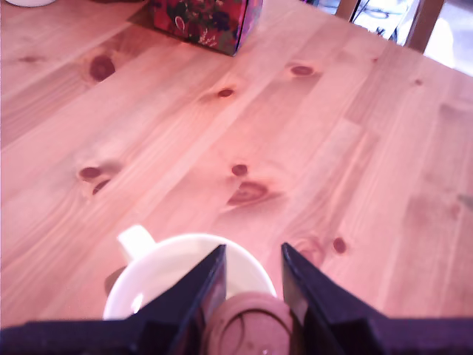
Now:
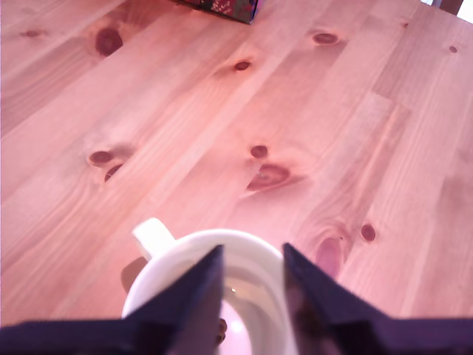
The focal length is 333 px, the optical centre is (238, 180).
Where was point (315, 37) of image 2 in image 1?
[292, 69]
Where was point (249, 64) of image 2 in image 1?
[232, 92]
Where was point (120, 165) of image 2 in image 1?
[108, 180]
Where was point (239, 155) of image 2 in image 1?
[221, 173]
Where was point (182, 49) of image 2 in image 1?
[171, 77]
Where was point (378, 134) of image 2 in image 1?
[350, 157]
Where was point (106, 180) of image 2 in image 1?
[93, 193]
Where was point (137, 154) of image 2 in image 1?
[124, 171]
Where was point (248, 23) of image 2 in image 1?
[232, 55]
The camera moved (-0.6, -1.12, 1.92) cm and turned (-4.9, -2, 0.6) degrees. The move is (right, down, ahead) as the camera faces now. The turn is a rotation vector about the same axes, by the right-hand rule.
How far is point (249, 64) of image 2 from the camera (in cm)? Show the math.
Match in image 1: (232, 92)
Lens distortion: small
Without the rotation = (232, 92) rotated by (4.9, 2, -0.6) degrees = (243, 61)
Disparity in x = 243 − 249 = -6 px, too small to triangulate
Depth ≈ 34.1 cm
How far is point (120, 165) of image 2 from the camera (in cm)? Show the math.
Match in image 1: (108, 180)
Lens distortion: small
Without the rotation = (108, 180) rotated by (4.9, 2, -0.6) degrees = (121, 153)
Disparity in y = 153 − 165 = -12 px
Pixels from centre = 153 − 180 = -27 px
Depth = (focal length × move down − pixels from centre × move ahead) / disparity = (333 × (-1.12) − (-27) × 1.92) / (-12) = (-372.96 − (-51.84)) / (-12) = -321.12 / (-12) = 26.8 cm
